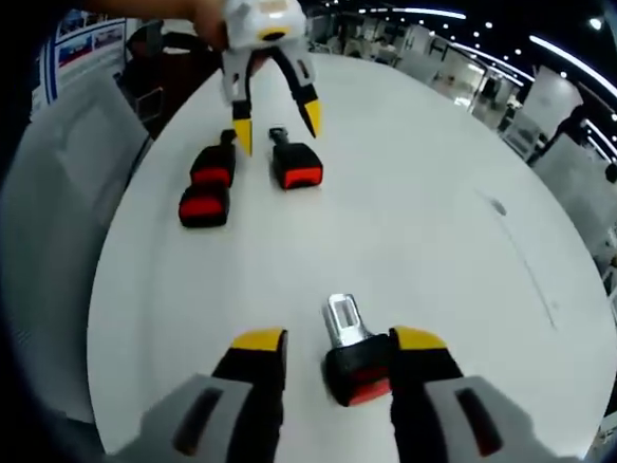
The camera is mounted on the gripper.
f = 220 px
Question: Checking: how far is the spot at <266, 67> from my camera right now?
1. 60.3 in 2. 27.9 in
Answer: 2

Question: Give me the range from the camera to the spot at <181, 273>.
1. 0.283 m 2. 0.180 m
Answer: 2

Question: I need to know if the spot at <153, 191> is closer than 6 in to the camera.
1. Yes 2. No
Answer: 2

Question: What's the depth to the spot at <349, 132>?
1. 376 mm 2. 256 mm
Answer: 1

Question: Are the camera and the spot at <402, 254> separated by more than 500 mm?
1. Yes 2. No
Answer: 2

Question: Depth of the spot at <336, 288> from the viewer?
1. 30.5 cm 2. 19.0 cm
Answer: 2

